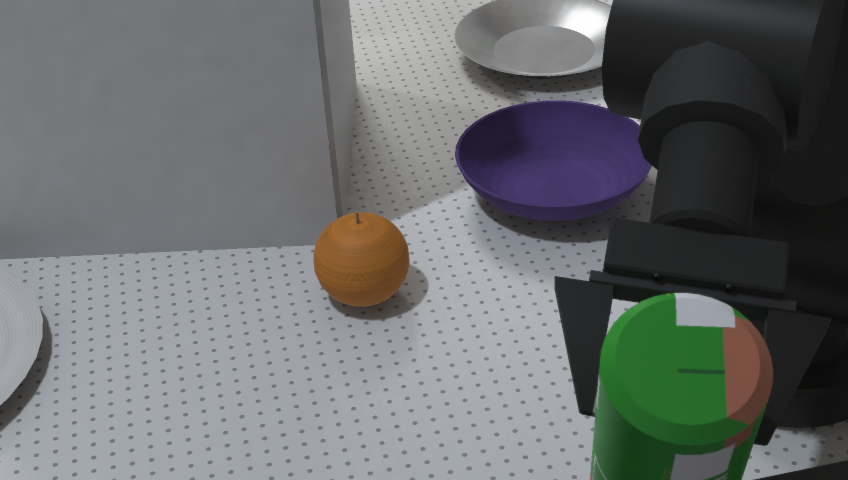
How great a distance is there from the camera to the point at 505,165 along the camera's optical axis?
3.762 feet

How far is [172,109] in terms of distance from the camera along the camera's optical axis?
1.00 metres

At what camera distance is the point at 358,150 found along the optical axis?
1.19 m

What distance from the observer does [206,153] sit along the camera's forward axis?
1027 millimetres

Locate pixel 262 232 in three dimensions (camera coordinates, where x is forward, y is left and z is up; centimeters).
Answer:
(107.1, 13.1, 0.6)

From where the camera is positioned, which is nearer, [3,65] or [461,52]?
[3,65]

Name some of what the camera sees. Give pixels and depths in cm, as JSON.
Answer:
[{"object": "plate", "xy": [535, 36], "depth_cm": 134.5}]

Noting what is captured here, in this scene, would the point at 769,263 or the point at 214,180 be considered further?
the point at 214,180

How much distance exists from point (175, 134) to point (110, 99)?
0.06 metres

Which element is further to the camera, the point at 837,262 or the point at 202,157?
the point at 202,157

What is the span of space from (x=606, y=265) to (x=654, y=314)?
9.1 centimetres

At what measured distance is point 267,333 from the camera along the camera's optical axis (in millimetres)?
991

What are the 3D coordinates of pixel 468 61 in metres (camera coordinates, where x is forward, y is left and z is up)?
(1.318, -0.044, 0.178)

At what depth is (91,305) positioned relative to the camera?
40.54 inches

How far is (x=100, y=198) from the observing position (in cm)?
105.1

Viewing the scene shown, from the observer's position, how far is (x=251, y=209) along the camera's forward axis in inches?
41.65

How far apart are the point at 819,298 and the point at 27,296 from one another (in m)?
0.58

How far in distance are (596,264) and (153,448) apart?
1.212 ft
